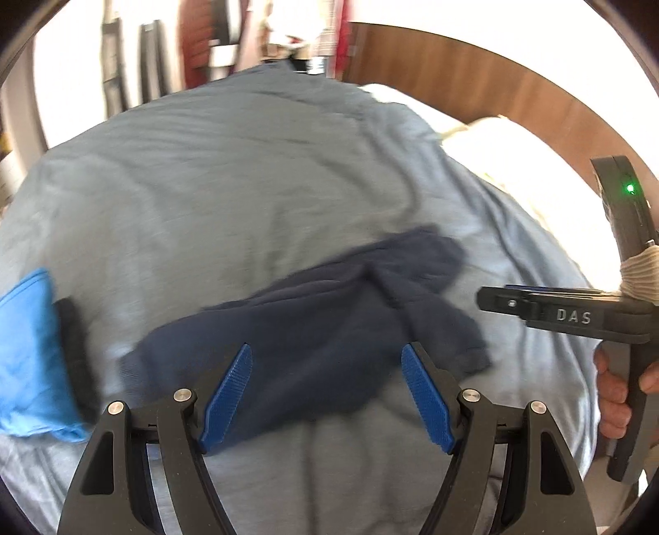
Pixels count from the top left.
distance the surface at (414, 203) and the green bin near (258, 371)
not visible
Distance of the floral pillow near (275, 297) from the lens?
floral pillow not found
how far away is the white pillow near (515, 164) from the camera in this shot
433mm
